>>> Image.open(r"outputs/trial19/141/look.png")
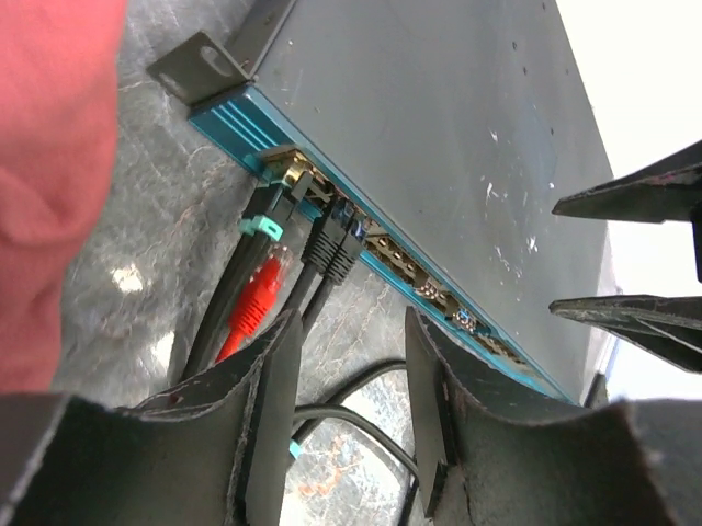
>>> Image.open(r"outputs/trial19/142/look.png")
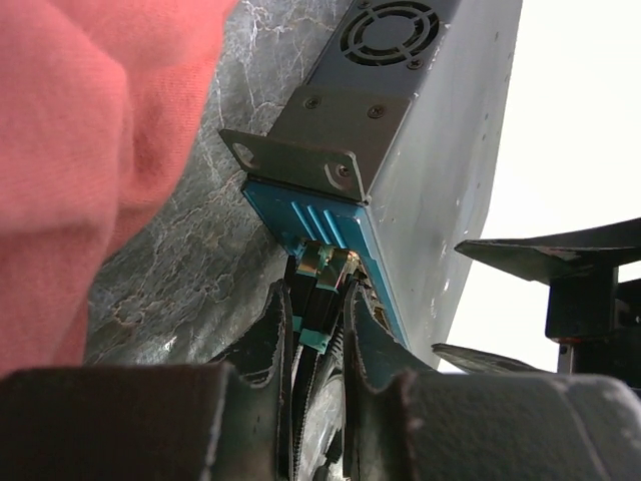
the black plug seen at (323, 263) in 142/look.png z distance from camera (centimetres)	13.9
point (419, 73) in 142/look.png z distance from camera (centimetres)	13.5
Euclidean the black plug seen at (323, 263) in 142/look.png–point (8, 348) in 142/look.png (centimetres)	8.9
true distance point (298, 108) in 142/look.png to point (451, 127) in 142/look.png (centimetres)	9.2
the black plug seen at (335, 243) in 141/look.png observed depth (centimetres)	19.2
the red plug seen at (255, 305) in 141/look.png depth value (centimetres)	18.6
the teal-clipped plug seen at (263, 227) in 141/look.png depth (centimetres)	16.4
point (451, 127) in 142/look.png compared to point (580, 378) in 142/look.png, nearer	point (580, 378) in 142/look.png
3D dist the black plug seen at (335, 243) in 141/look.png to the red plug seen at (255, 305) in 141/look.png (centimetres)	4.4
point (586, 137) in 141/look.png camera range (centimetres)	43.5
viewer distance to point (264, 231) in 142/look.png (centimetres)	15.0
